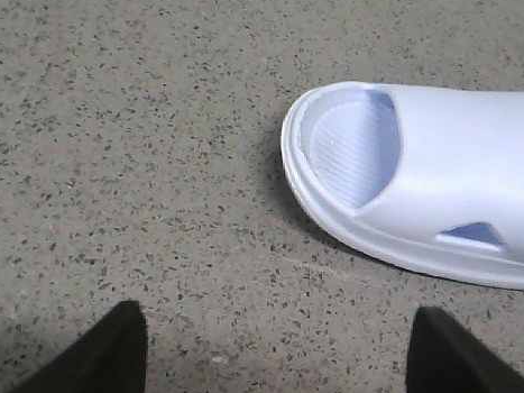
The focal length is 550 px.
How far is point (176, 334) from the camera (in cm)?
21.0
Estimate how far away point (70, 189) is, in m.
0.227
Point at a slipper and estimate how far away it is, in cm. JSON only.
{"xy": [453, 184], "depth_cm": 23.2}
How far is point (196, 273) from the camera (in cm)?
22.4
